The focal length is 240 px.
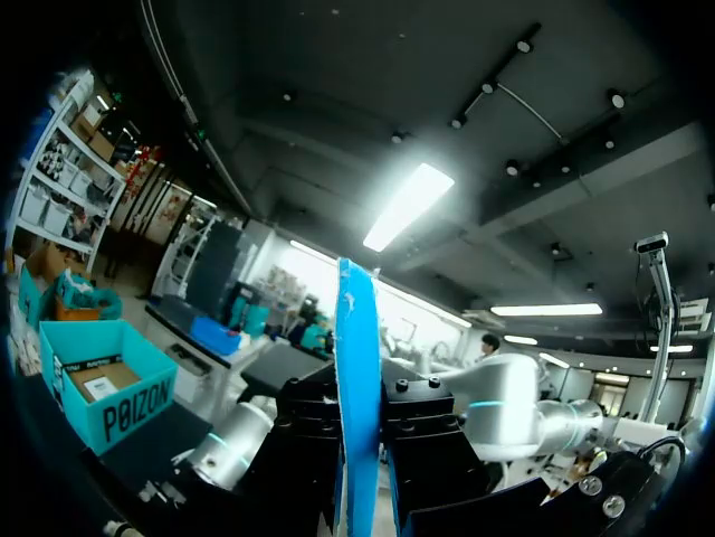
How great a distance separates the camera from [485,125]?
1.475 metres

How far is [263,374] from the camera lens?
4.174 ft

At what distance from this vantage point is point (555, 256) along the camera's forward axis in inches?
98.00

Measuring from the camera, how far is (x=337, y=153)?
2.570m

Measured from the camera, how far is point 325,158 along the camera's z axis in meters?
2.763

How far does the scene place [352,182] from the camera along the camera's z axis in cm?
305.6

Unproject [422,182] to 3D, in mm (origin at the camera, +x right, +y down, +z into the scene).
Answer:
(468, -737, 1755)

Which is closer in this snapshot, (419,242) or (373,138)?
(373,138)

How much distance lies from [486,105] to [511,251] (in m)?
1.789

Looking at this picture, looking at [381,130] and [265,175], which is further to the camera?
[265,175]

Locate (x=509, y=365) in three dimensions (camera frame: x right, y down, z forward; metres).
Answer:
(0.226, 0.140, 0.297)

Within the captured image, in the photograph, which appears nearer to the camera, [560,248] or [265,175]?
[560,248]

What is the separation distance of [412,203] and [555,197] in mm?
1298

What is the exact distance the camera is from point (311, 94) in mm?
1852

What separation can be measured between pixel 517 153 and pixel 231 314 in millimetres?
2818

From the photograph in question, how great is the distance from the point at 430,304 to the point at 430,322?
0.399m

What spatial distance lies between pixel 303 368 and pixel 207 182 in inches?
169.72

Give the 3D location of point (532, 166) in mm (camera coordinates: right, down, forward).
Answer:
(1496, -970, 1547)

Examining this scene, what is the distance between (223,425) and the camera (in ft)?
1.052

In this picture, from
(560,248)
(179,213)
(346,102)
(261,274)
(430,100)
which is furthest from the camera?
(261,274)

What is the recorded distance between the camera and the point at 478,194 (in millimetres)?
2264

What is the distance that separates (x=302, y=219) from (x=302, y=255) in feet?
2.525

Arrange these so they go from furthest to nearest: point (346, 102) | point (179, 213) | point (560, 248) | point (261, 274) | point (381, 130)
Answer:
point (261, 274), point (179, 213), point (560, 248), point (381, 130), point (346, 102)
